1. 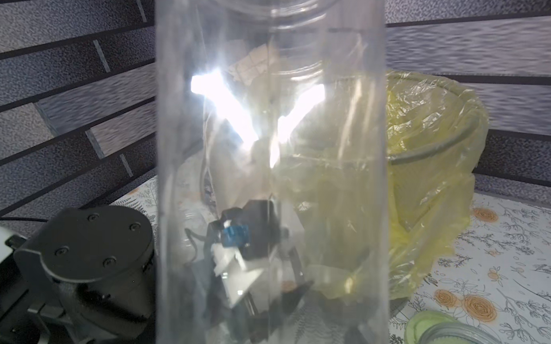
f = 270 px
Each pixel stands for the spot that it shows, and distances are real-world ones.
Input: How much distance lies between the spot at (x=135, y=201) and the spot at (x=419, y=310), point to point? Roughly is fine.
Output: 691 mm
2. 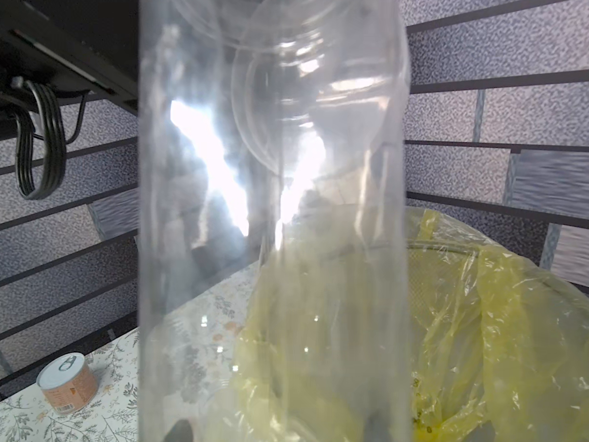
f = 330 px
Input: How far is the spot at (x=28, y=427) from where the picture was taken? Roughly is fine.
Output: 498 mm
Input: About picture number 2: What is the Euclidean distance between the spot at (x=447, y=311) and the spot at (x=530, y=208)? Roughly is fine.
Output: 307 mm
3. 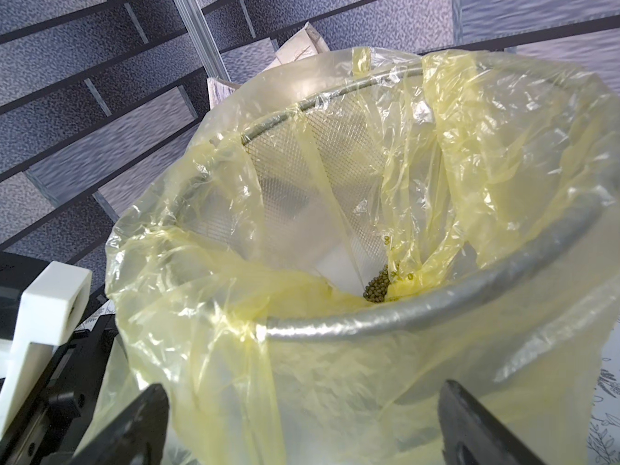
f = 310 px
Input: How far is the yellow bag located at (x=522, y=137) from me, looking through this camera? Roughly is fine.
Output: 184 mm
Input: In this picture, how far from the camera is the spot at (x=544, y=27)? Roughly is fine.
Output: 400 mm
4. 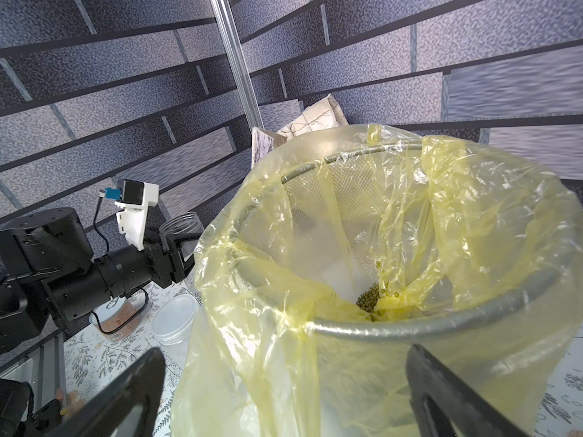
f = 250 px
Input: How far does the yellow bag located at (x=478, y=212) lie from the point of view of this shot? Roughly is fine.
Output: 217 mm
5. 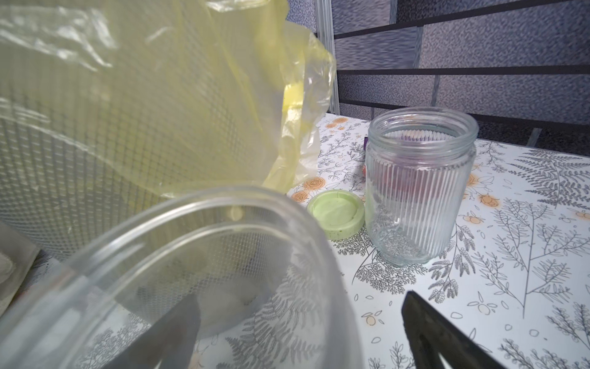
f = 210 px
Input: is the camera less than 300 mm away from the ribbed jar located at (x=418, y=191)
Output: yes
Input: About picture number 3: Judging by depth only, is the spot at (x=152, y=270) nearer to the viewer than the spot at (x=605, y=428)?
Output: yes
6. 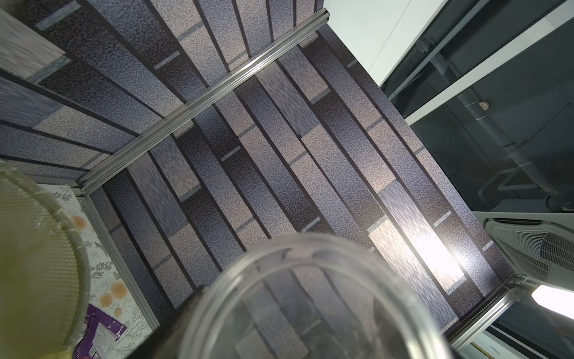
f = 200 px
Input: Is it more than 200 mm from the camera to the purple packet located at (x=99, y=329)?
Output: yes
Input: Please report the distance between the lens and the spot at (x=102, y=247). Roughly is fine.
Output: 535 mm
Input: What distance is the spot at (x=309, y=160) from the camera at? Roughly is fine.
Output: 649 mm
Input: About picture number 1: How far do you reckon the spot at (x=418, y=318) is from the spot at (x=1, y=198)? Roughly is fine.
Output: 857 mm
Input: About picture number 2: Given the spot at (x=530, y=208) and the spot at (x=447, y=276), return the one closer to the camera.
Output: the spot at (x=447, y=276)
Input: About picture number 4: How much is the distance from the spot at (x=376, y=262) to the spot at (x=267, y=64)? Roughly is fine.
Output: 624 mm
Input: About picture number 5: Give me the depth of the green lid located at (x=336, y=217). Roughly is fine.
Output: 280 mm
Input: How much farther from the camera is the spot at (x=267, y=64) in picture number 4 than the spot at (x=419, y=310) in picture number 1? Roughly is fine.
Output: 325 mm
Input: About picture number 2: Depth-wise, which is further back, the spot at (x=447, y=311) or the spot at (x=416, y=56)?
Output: the spot at (x=416, y=56)
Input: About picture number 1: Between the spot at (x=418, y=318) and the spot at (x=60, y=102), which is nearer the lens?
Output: the spot at (x=418, y=318)
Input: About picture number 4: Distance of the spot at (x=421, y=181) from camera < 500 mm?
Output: yes
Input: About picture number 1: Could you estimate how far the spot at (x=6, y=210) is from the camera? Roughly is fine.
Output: 594 mm
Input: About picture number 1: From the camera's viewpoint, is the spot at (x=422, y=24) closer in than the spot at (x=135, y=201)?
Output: yes
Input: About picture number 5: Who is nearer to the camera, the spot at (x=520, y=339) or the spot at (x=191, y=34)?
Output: the spot at (x=191, y=34)
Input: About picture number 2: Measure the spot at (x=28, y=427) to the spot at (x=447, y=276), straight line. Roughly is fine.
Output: 683 mm
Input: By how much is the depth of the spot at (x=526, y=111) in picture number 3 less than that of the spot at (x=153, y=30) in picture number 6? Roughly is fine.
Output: 245 mm
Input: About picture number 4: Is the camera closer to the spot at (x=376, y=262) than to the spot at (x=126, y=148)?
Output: yes
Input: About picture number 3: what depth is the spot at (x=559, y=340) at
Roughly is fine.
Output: 103 mm
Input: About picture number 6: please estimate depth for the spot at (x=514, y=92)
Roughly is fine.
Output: 1604 mm
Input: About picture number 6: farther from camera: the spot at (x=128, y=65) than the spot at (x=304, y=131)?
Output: no
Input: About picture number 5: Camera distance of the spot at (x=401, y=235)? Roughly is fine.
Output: 190 mm
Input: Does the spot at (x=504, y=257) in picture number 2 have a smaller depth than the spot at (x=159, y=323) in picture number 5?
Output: no
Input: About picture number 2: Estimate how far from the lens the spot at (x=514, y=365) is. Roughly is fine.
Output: 271 mm
